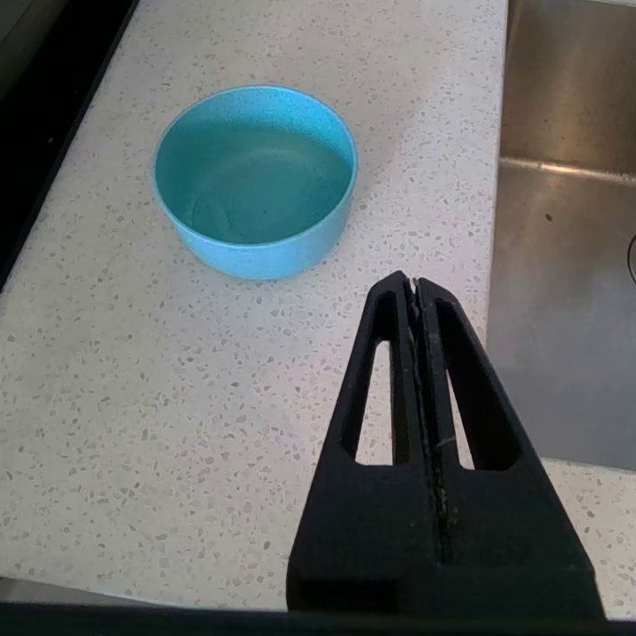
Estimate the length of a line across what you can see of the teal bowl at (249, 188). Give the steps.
Real size ≈ 12.0 cm
Endpoints: (233, 275), (270, 86)
Apparent size = √((270 - 233)² + (275 - 86)²) = 193 px
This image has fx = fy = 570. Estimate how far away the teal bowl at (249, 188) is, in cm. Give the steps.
Distance from the camera = focal length × real size / apparent size = 570 × 12.0 / 193 = 35.4 cm
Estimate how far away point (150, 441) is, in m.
0.320
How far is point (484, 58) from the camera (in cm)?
44.9
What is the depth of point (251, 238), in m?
0.369
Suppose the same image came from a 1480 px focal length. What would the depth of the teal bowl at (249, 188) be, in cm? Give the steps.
Distance from the camera = focal length × real size / apparent size = 1480 × 12.0 / 193 = 92.0 cm
